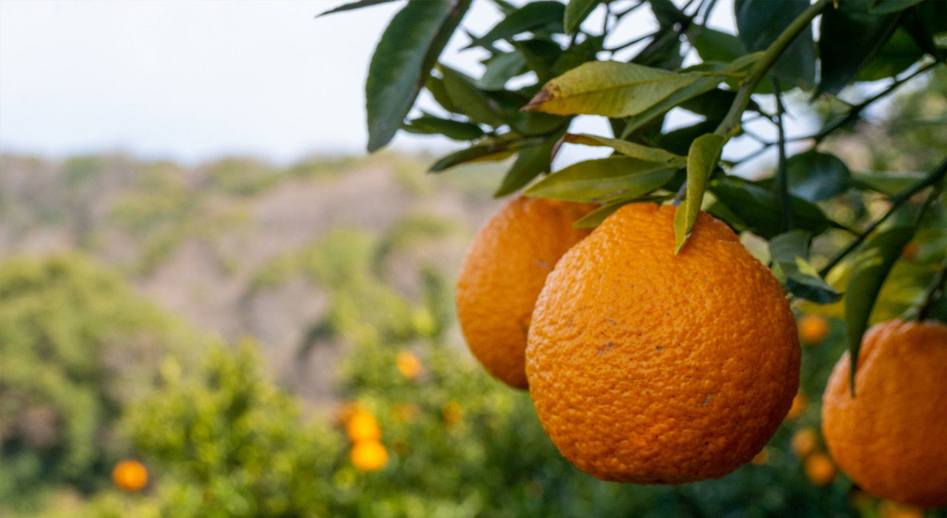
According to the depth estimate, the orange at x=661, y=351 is 0.275 m from the camera.
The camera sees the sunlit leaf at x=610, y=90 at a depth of 0.287 m.
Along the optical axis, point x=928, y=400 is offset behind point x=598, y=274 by 0.081 m.
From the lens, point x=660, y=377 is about 0.275 m away.
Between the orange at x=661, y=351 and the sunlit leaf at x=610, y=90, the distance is 0.085 m.
